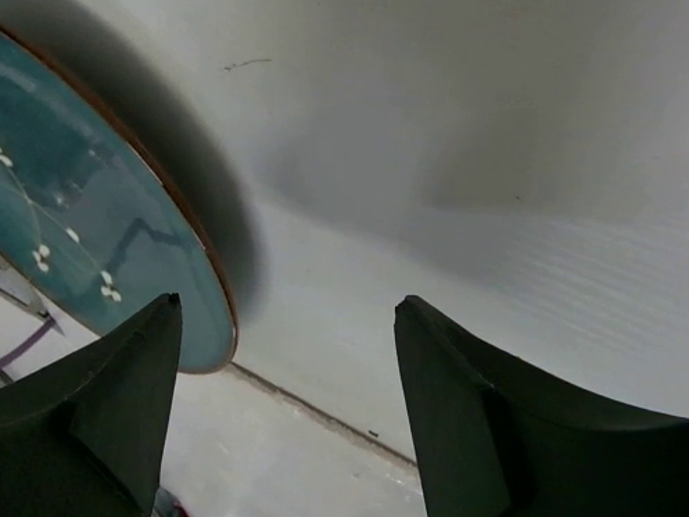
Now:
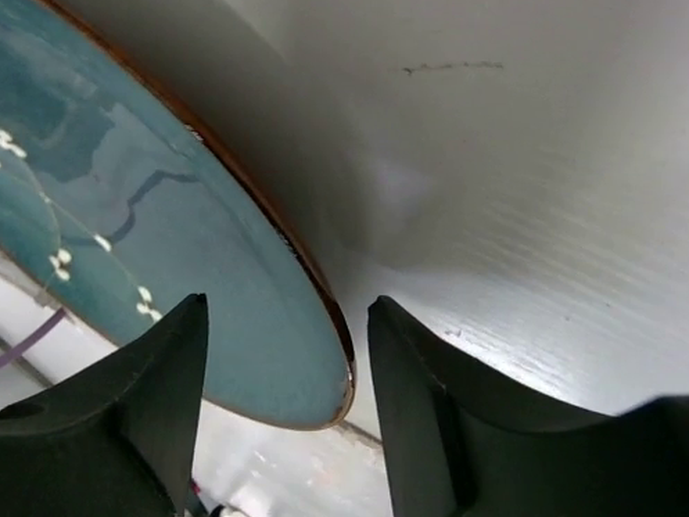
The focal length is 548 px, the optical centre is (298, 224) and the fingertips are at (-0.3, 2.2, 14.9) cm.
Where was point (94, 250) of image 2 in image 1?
[67, 243]
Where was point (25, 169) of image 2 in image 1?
[12, 177]
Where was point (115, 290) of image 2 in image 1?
[84, 276]
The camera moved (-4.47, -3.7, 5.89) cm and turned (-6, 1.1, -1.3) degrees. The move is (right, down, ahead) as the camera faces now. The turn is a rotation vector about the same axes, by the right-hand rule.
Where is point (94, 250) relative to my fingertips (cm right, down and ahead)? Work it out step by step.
Same point in image 1: (67, 243)
Lens distortion: small
Without the rotation = (67, 243) rotated by (6, -1.1, 1.3) degrees = (54, 180)
Shift in y = 180 − 250 = -70 px
Pixels from centre = 180 − 224 = -44 px
Depth = (focal length × move down − pixels from centre × move ahead) ÷ shift = (548 × (-3.7) − (-44) × 5.89) ÷ (-70) = (-2027.6 − (-259.16)) ÷ (-70) = -1768.44 ÷ (-70) = 25.3 cm
Right of the camera = (x − centre x) × depth ÷ focal length = (94 − 298) × 25.3 ÷ 548 = -9.4 cm
Down from the camera = (y − centre y) × depth ÷ focal length = (250 − 224) × 25.3 ÷ 548 = 1.2 cm
Offset = (right, down, depth) − fingertips = (-9.4, 1.2, 25.3) − (-0.3, 2.2, 14.9) = (-9.1, -1.0, 10.4) cm
Between the fingers? no
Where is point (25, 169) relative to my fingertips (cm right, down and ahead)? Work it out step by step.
Same point in image 1: (12, 177)
Lens distortion: small
Without the rotation = (12, 177) rotated by (6, -1.1, 1.3) degrees = (-4, 111)
Shift in y = 111 − 169 = -58 px
Pixels from centre = 111 − 224 = -113 px
Depth = (focal length × move down − pixels from centre × move ahead) ÷ shift = (548 × (-3.7) − (-113) × 5.89) ÷ (-58) = (-2027.6 − (-665.57)) ÷ (-58) = -1362.03 ÷ (-58) = 23.5 cm
Right of the camera ≈ -11.9 cm
Down from the camera ≈ -2.4 cm
Offset = (right, down, depth) − fingertips = (-11.9, -2.4, 23.5) − (-0.3, 2.2, 14.9) = (-11.6, -4.6, 8.6) cm
Between the fingers? no
